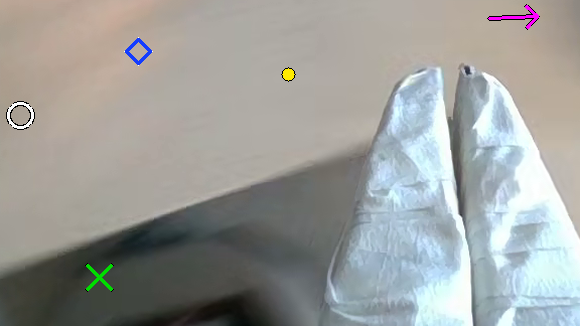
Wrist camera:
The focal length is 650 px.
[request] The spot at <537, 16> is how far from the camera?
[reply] In camera coordinates, the spot at <537, 16> has a depth of 406 millimeters.
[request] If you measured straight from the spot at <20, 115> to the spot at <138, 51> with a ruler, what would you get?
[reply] The distance of the spot at <20, 115> from the spot at <138, 51> is about 90 millimeters.
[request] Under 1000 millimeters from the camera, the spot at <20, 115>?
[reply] Yes.
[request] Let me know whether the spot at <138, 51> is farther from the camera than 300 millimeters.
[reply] Yes.
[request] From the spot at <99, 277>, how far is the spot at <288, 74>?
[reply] Measured in 3D, the distance from the spot at <99, 277> to the spot at <288, 74> is 188 millimeters.
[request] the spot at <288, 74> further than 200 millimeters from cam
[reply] Yes.
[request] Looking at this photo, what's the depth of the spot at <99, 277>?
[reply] The depth at the spot at <99, 277> is 465 millimeters.
